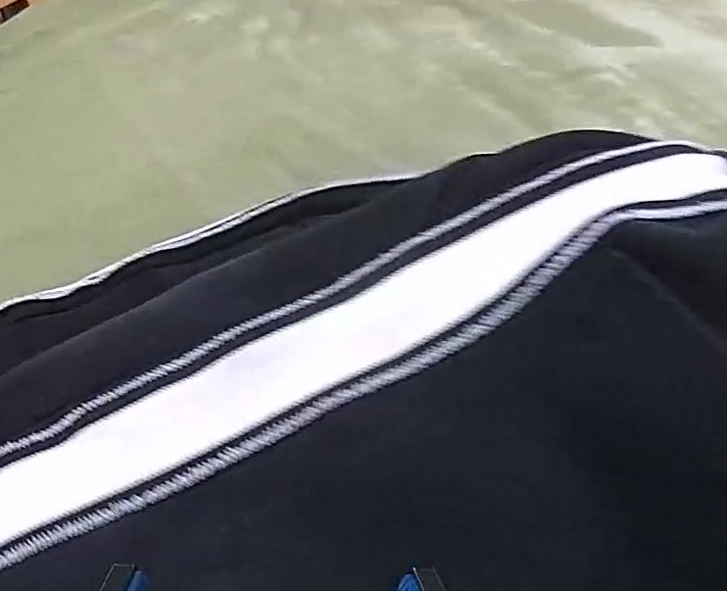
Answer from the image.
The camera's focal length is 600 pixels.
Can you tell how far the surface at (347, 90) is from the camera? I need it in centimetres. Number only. 41.7
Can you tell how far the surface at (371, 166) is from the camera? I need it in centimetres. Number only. 33.8
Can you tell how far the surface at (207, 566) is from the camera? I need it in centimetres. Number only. 16.0
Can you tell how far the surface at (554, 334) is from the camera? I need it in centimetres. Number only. 19.7
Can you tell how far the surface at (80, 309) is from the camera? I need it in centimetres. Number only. 24.9
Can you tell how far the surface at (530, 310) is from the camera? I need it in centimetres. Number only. 20.6
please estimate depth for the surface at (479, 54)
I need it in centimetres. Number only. 43.8
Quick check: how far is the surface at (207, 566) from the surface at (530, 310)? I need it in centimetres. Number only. 13.6
